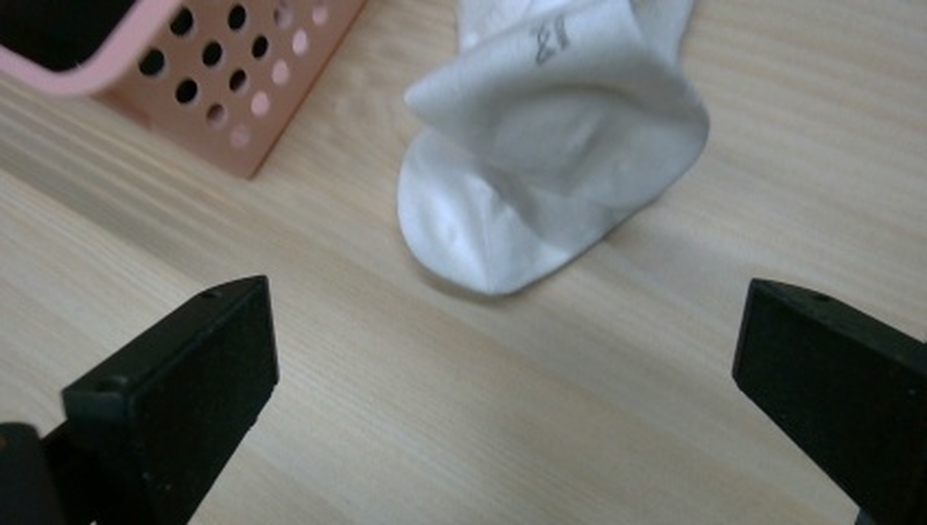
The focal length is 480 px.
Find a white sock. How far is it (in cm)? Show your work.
Pixel: (523, 204)
Edge pixels: (409, 147), (702, 147)
Span in pixels = 702 - 409 = 293 px
Real span ~ 10.6 cm
Distance from the camera = focal length * real span / span in pixels = 480 * 10.6 / 293 = 17.4 cm
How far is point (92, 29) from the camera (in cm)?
19.8
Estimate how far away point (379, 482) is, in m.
0.170
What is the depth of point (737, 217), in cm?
17.2
